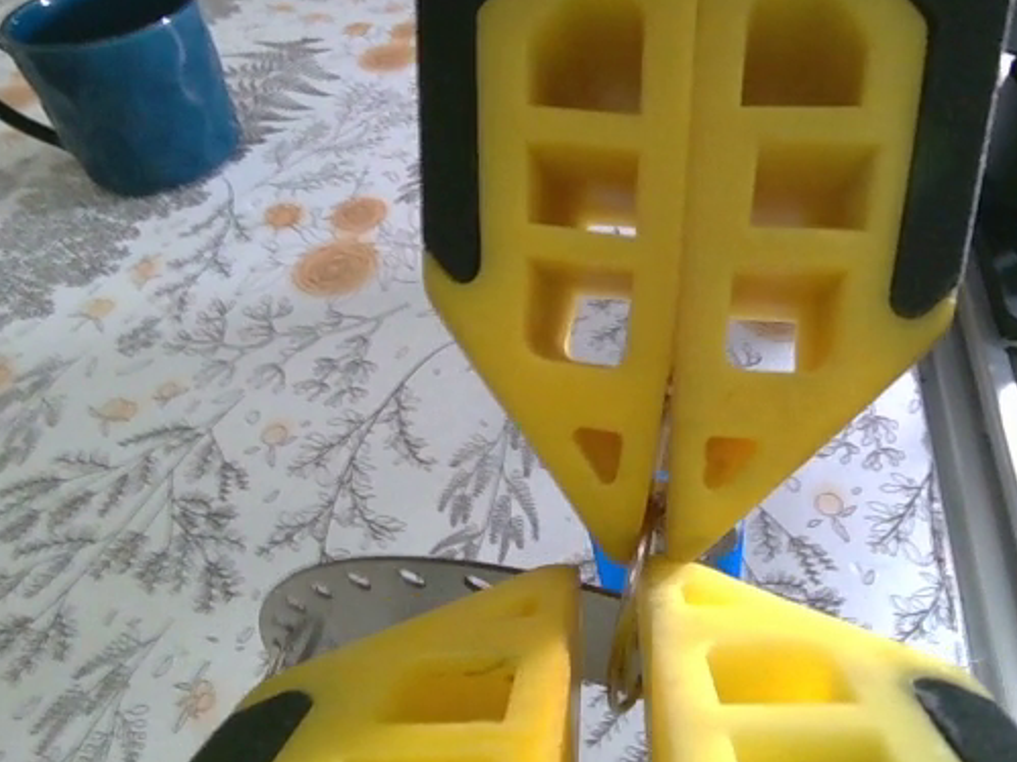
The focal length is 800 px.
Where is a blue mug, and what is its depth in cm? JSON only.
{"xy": [119, 58], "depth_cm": 36.0}
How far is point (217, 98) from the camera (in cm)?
41.7
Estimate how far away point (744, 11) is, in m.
0.069
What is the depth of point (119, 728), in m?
0.222
